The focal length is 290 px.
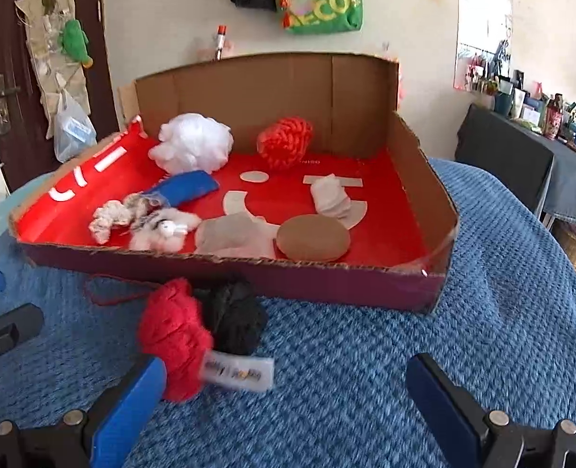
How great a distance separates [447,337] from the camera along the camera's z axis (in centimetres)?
14.7

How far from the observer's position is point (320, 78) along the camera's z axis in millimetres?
320

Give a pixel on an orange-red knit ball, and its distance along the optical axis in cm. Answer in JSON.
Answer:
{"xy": [285, 139], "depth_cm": 30.4}

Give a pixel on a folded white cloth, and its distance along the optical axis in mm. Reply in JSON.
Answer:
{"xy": [329, 201], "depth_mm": 243}

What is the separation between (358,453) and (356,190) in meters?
0.247

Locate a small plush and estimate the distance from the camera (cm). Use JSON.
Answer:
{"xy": [163, 232], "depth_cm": 20.6}

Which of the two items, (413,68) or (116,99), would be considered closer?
(413,68)

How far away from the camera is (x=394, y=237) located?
0.215m

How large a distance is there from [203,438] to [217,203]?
20.9cm

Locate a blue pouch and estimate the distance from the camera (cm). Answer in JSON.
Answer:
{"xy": [186, 190], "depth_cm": 26.6}

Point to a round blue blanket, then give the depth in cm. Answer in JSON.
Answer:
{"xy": [379, 393], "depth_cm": 12.4}

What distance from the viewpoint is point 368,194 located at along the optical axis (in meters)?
0.286

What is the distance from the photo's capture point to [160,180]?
342 millimetres

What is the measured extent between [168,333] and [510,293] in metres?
0.235

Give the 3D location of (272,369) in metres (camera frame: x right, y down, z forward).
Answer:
(-0.007, 0.055, 0.111)

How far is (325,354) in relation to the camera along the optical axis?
14.5cm

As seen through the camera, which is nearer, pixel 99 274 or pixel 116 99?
pixel 99 274

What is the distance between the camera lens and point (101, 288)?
0.188 meters

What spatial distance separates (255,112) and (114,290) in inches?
10.85

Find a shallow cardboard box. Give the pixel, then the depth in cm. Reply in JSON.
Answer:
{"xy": [236, 270], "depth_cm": 15.4}

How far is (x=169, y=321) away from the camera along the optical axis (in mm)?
130

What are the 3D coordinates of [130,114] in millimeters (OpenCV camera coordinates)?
(-225, -180, 356)

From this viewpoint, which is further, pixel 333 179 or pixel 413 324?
pixel 333 179
